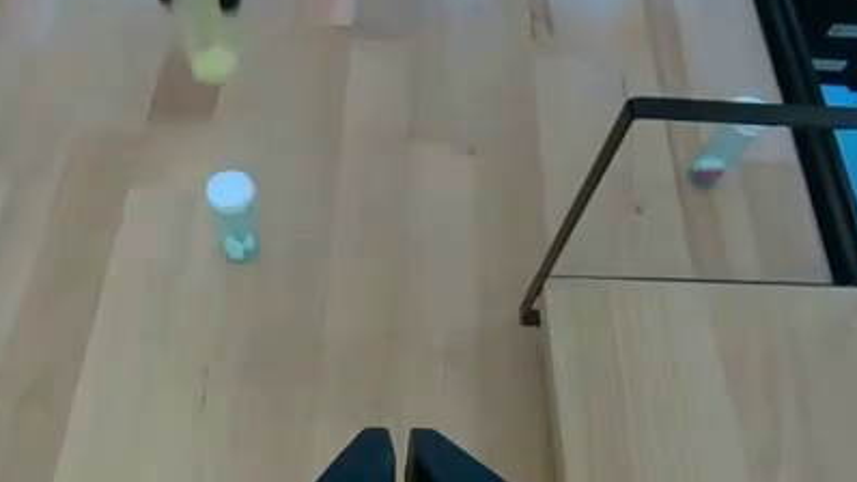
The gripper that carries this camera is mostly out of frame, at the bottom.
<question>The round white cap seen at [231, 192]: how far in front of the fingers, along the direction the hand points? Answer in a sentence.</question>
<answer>The gripper's remaining advance to be level with the round white cap seen at [231, 192] is 30.8 centimeters.</answer>
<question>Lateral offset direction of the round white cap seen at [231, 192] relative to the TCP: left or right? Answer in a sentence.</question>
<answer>Compared with the jaws, the round white cap seen at [231, 192] is off to the left.</answer>
